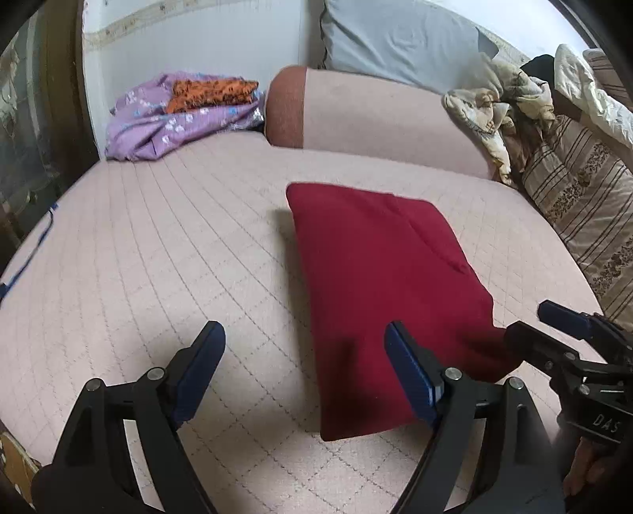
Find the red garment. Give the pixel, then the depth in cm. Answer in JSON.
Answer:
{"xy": [380, 277], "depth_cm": 18.6}

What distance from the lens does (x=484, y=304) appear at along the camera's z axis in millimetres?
170

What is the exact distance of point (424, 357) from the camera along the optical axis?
0.079 meters

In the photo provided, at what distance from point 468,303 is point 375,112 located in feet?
1.772

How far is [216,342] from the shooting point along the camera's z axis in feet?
0.334

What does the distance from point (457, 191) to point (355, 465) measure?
552mm

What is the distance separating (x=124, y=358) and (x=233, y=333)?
11.1cm

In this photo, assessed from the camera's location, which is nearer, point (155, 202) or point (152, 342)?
point (152, 342)

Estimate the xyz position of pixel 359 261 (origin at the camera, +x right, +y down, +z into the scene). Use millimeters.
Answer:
(44, 2, 195)

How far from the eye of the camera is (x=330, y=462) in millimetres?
130

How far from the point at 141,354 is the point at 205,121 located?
531mm

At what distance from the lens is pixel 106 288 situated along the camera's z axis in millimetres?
215

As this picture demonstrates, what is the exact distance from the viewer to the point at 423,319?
0.166 meters

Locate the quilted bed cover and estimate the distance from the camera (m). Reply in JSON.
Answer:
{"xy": [158, 245], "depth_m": 0.272}

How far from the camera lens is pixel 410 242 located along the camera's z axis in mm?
218

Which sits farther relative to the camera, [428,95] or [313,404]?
[428,95]

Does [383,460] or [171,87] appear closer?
[383,460]

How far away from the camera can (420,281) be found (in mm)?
188

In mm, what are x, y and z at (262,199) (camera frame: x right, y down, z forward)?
(-66, -90, 363)
